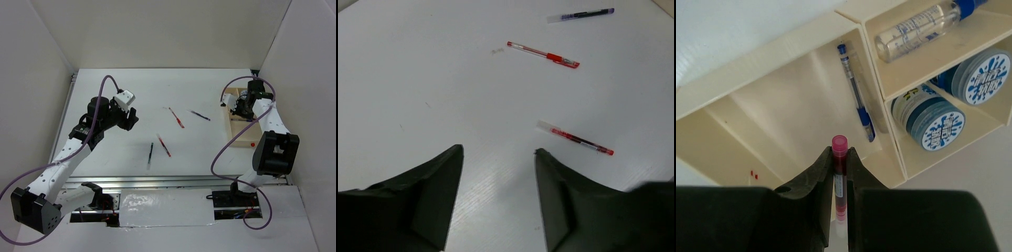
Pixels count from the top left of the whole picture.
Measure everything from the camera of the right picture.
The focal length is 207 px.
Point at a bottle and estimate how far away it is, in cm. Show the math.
Location: (923, 26)
Edge pixels: (924, 11), (937, 37)
Size in the image = √((937 − 924)² + (37 − 11)²) = 29 px
True size ≈ 3.1 cm
Distance from the camera = focal length × true size ÷ size in the image = 207 × 3.1 ÷ 29 = 22.1 cm
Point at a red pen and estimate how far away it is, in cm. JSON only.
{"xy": [839, 143], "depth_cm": 12.7}
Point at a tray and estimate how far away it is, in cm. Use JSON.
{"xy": [781, 55], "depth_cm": 15.2}
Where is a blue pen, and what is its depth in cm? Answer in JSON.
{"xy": [856, 97], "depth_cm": 25.5}
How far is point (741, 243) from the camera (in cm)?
3.0
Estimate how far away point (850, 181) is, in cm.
8.3
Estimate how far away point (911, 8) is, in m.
0.218
